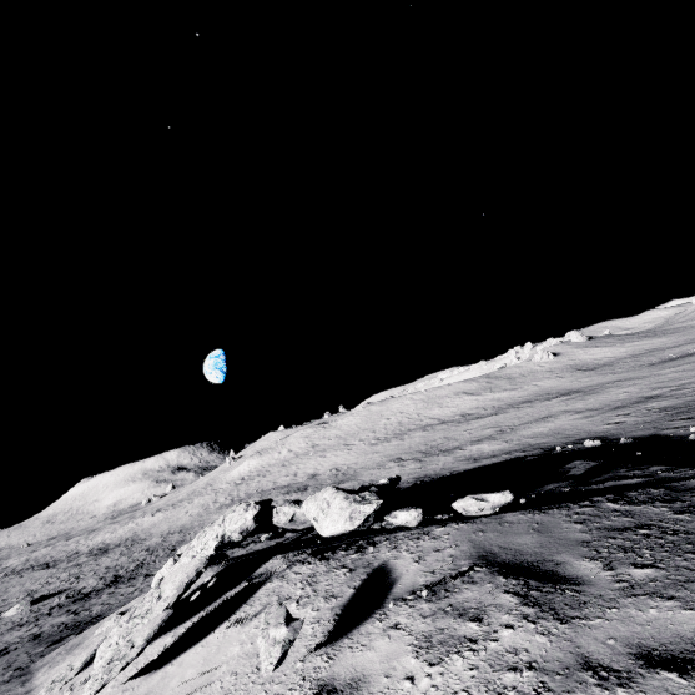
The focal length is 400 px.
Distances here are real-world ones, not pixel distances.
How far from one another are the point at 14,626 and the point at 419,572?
30.3 meters

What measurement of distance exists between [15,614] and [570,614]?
137 feet

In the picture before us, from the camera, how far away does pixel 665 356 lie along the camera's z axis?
5773 cm

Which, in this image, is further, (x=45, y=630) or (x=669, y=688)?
(x=45, y=630)

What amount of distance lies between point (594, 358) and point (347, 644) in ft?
280

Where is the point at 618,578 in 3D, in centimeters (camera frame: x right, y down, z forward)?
(225, 194, 319)

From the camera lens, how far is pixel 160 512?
71477mm

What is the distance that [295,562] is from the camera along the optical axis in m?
6.37

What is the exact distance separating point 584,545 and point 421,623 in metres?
1.81

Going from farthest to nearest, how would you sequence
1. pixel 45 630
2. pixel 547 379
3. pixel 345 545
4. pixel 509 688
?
pixel 547 379 > pixel 45 630 > pixel 345 545 > pixel 509 688

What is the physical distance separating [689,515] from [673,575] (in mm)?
1366

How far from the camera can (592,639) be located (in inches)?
103

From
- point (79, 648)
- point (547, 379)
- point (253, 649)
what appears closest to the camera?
point (253, 649)

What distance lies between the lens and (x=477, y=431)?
1736 inches

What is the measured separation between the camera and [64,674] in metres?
5.84

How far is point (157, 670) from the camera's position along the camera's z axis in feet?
15.8

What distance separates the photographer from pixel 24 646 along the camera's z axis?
43.4 feet

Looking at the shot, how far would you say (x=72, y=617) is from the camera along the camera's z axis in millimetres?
17740

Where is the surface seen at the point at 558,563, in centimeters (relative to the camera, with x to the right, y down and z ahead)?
(199, 205, 363)

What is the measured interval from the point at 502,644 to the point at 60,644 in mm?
13648

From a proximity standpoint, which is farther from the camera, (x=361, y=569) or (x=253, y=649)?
(x=361, y=569)

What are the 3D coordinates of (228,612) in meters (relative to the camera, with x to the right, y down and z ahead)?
(-1.69, 3.83, 5.60)

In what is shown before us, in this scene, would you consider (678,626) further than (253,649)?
No
